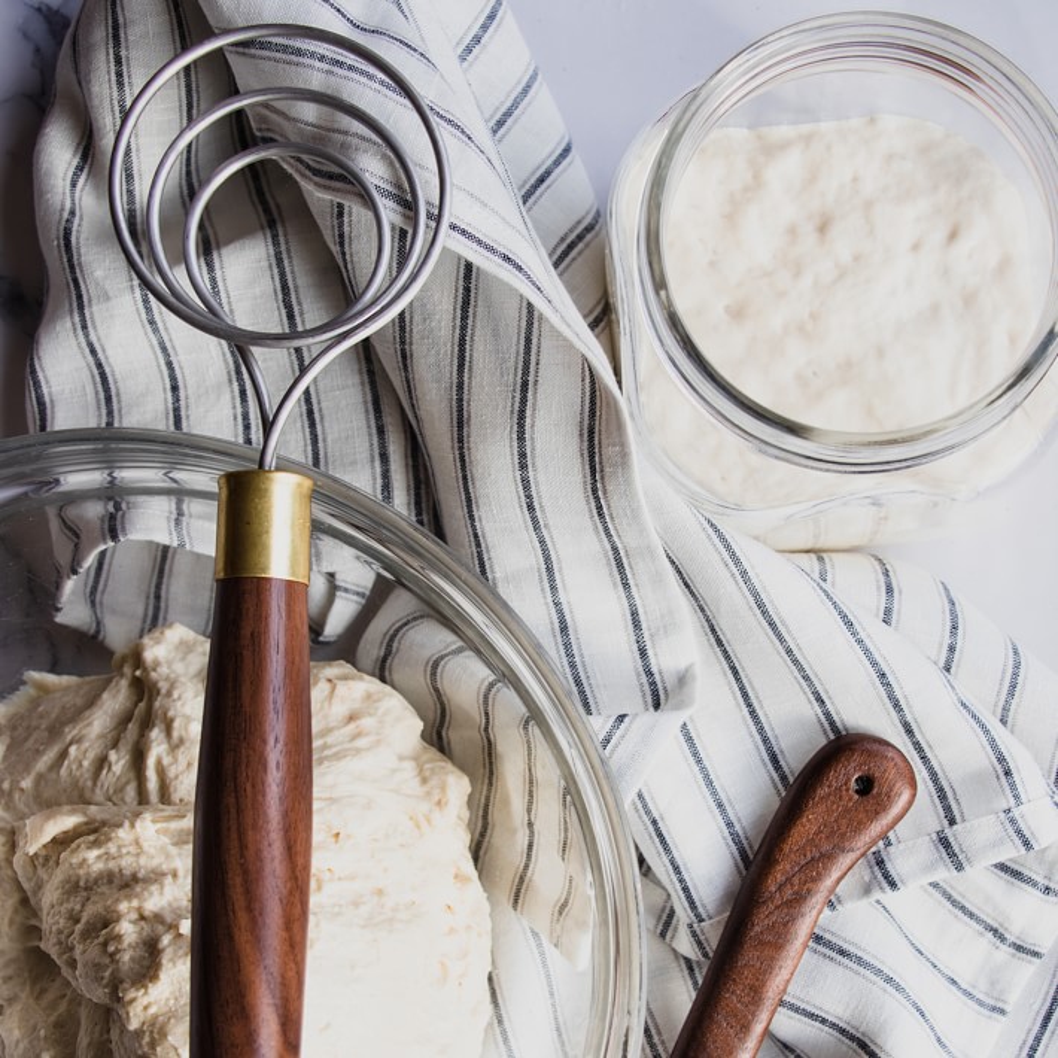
How far is the brass ferrule @ [264, 525] from the sourdough starter @ [842, 298] (m)? Tell me briefly.

About 0.168 meters.

Depth to the stainless steel wire coil, please. (in m) Tell me briefly.

Close to 0.425 meters.

In terms of distance to the camera, which is greater: the surface at [552, 152] or the brass ferrule? Answer in a sentence.

The surface at [552, 152] lies farther out.

distance from camera to the sourdough starter @ [842, 298] (m)? Answer in a sentence.

Its depth is about 0.491 meters.

Please report the distance between the lens and the surface at [54, 2]. (in m) Answer in a sentence.

The surface at [54, 2] sits about 0.541 meters away.

Is it more than 0.8 meters from the camera to the surface at [1008, 81]? (yes/no)

no

